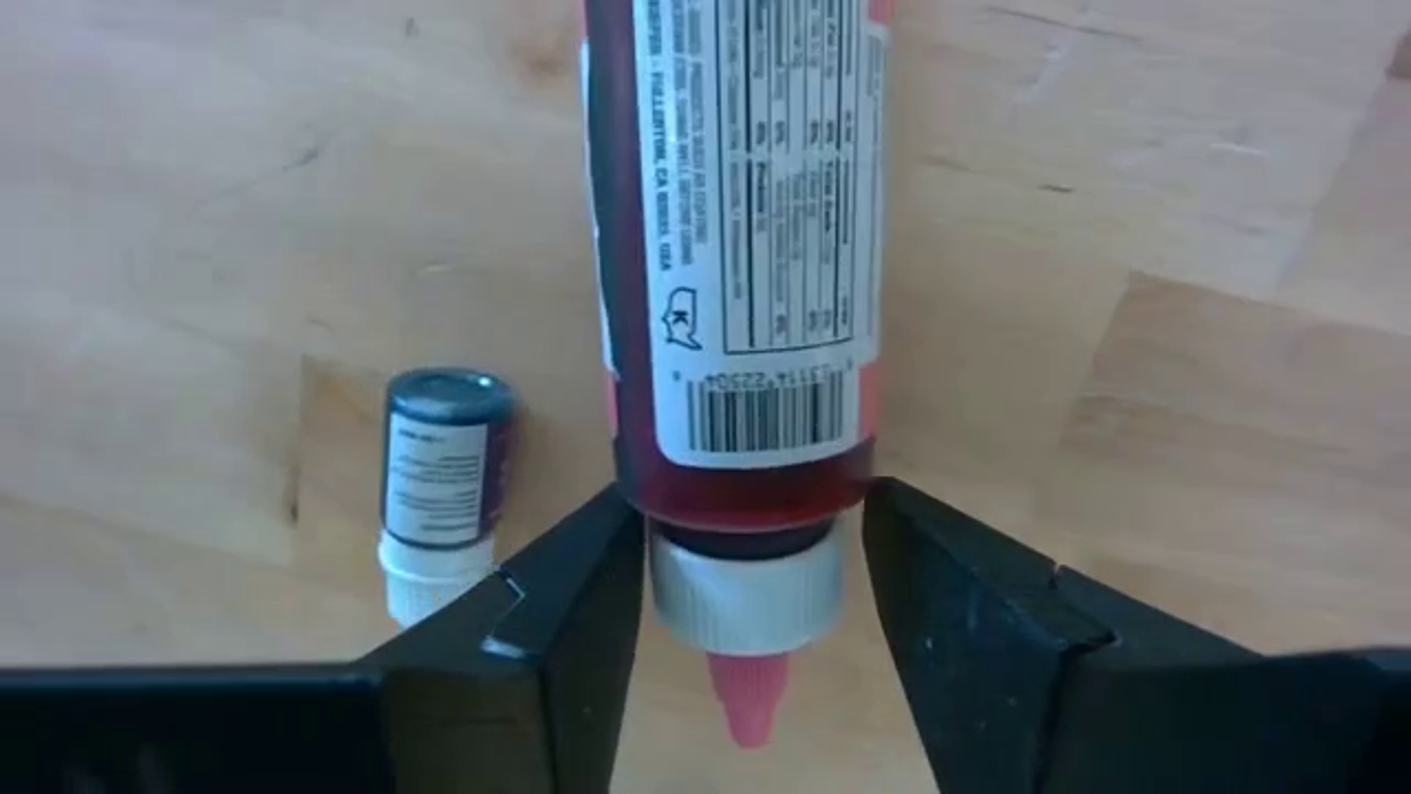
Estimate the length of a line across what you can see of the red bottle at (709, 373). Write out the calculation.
Real size: about 3.1 cm
Endpoints: (609, 373), (874, 373)
Size in pixels = 874 - 609 = 265 px
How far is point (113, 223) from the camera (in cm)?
11.7
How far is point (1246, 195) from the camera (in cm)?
9.7
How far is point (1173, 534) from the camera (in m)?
0.113
